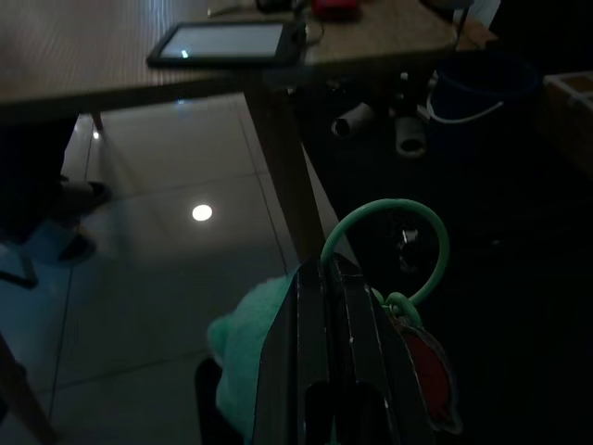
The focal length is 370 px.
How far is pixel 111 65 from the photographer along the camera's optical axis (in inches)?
10.25

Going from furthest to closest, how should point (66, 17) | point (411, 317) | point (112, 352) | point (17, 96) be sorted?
point (112, 352) > point (66, 17) > point (17, 96) > point (411, 317)

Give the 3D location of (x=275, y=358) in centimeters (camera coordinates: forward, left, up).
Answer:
(7.0, 0.4, -2.6)

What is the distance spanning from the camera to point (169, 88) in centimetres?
23.7

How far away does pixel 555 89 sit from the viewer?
1.098 m

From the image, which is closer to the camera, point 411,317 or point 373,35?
point 411,317

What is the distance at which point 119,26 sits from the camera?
0.998 feet

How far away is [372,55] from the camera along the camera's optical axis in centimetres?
24.5

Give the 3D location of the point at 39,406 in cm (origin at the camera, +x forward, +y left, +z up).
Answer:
(68.3, 48.0, -34.4)

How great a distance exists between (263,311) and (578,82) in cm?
137.2

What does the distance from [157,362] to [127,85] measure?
0.771 m

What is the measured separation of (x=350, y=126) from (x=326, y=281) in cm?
134.4

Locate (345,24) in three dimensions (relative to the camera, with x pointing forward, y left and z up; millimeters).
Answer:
(279, -36, 148)

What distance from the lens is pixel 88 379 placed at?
32.69 inches

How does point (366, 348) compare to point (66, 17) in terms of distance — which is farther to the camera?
point (66, 17)

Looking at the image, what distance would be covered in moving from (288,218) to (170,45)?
0.296 metres

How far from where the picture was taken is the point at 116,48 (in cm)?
27.7

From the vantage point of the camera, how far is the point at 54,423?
0.773 meters

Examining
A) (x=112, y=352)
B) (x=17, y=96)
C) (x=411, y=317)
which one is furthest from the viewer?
(x=112, y=352)

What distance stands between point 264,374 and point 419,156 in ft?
4.386

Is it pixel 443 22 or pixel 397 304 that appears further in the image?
pixel 443 22

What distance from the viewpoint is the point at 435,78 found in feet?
4.080
